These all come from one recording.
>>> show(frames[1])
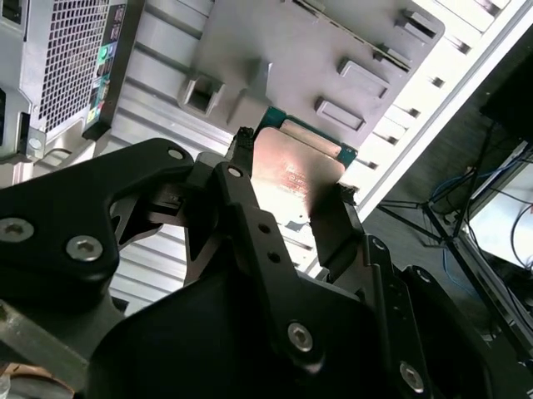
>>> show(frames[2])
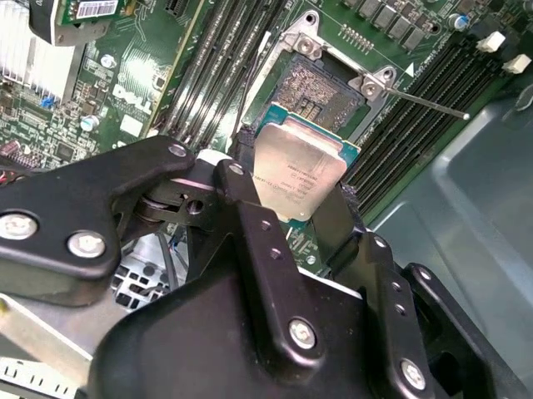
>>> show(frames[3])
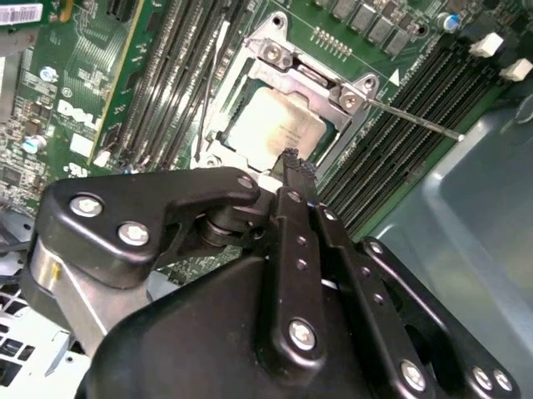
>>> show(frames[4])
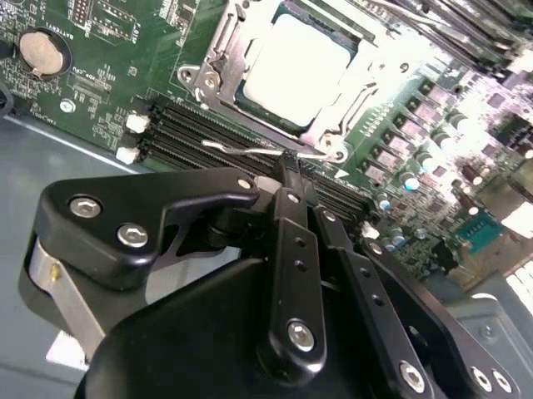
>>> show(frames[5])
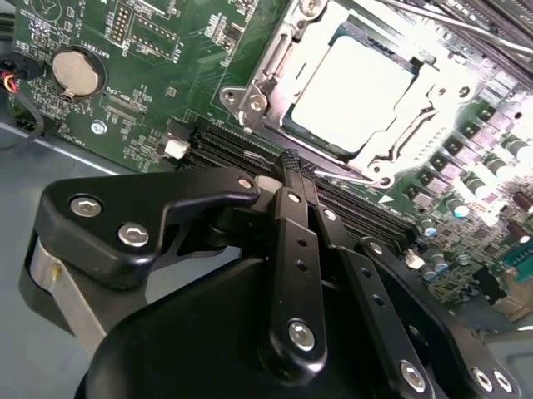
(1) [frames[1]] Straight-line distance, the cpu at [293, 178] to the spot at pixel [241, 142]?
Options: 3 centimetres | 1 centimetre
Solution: 3 centimetres
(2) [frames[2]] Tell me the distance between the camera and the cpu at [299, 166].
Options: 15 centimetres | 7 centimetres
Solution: 15 centimetres
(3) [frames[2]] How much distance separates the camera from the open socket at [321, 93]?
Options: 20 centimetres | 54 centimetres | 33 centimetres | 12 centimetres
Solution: 20 centimetres
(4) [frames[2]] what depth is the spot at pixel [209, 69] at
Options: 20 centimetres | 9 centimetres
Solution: 20 centimetres
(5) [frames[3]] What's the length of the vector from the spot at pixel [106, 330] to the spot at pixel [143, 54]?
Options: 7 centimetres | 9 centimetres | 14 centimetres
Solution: 14 centimetres
